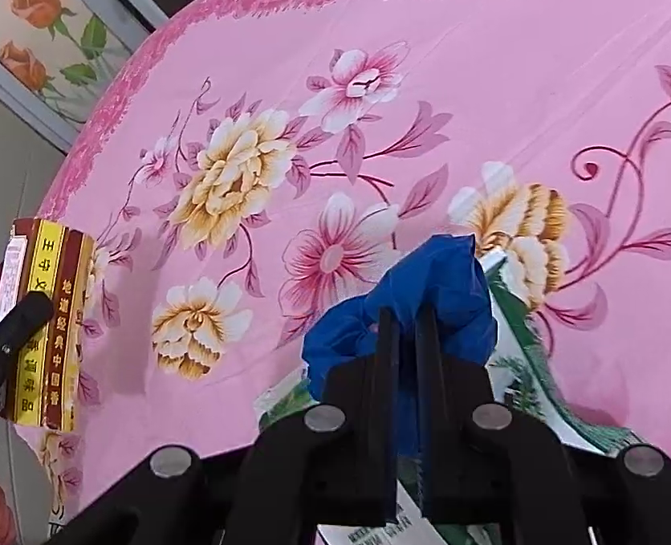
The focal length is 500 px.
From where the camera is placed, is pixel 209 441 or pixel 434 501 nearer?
pixel 434 501

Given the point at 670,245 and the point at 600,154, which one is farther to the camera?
the point at 600,154

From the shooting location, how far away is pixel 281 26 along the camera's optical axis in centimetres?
49.8

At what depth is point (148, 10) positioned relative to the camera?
127.1 cm

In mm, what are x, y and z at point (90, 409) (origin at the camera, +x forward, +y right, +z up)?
(394, -222, -129)

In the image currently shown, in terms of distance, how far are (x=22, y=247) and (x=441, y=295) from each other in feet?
0.83

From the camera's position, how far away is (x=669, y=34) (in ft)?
0.82

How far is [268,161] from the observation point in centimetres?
40.0

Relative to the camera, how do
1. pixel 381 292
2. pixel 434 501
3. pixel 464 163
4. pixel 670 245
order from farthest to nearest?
1. pixel 464 163
2. pixel 670 245
3. pixel 381 292
4. pixel 434 501

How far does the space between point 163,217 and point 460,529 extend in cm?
37.6

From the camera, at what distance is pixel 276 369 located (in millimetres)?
311

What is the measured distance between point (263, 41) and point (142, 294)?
0.984 feet

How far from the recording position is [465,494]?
7.1 cm

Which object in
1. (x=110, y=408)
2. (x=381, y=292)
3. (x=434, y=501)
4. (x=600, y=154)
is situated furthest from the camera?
(x=110, y=408)

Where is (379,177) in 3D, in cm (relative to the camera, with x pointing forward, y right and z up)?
(33.4, 3.0, 6.5)

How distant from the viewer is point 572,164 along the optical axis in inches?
10.26

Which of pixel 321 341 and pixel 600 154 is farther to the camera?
pixel 600 154

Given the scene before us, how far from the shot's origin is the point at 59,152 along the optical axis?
206.8 centimetres

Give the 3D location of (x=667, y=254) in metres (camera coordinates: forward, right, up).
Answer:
(0.213, 0.169, 0.004)

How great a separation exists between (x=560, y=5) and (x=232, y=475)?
1.261 ft

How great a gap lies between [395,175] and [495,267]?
10.9 cm

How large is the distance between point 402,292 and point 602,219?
0.559ft

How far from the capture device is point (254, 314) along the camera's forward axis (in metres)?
0.34
